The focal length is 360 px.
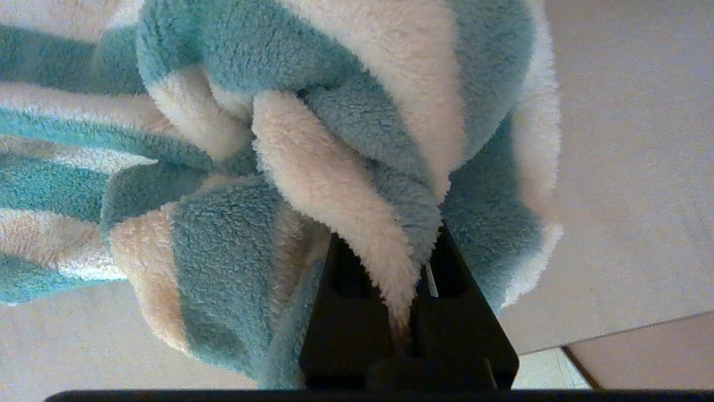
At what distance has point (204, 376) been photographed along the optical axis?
194 mm
